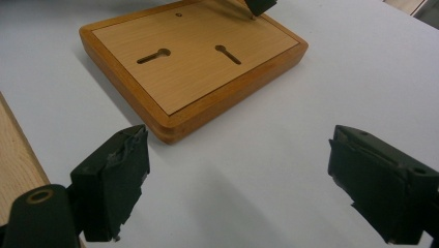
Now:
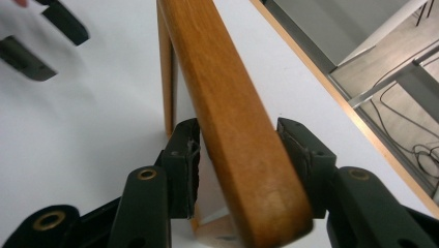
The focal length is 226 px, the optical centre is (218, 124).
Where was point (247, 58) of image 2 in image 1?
out of view
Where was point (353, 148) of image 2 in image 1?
[405, 26]
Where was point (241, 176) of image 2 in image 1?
out of view
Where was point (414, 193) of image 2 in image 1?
out of view
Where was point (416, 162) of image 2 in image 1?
out of view
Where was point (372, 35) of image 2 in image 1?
out of view
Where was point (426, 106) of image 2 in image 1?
out of view
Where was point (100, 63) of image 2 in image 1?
out of view
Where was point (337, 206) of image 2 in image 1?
on the gripper
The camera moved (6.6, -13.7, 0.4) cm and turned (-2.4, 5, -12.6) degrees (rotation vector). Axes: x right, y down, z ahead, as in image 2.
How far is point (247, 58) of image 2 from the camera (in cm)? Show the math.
In image 1: out of view, so can't triangulate
Estimated depth ≈ 36.0 cm
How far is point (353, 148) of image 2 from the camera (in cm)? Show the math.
In image 1: (405, 26)
Lens distortion: small
With the camera's turn undone = (405, 26) rotated by (2.4, -5, 12.6) degrees = (393, 61)
Parallax in y = 61 − 148 = -87 px
Pixels from centre = 61 − 124 = -63 px
Depth = (focal length × move down − pixels from centre × move ahead) / parallax = (226 × (-13.7) − (-63) × 0.4) / (-87) = (-3096.2 − (-25.2)) / (-87) = -3071 / (-87) = 35.3 cm
